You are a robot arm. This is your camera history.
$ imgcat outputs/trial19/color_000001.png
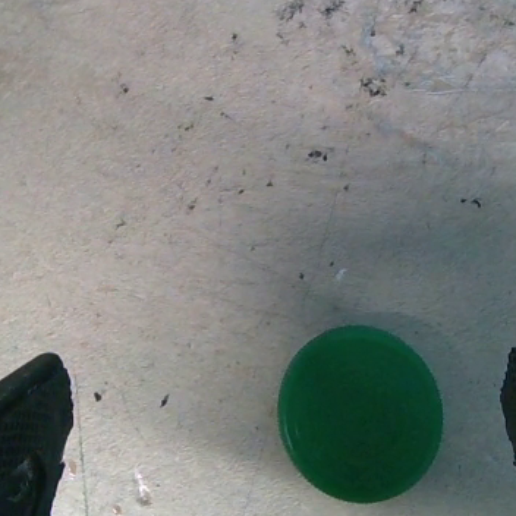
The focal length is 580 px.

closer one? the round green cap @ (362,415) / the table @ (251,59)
the round green cap
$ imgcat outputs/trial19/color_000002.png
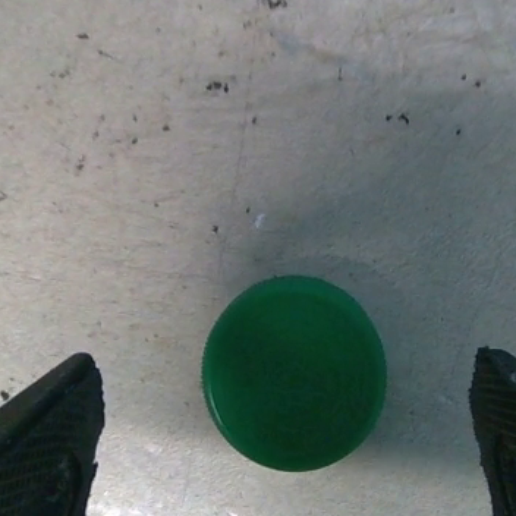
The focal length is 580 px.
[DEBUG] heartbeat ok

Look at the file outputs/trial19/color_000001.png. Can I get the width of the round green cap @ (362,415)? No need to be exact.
39 mm
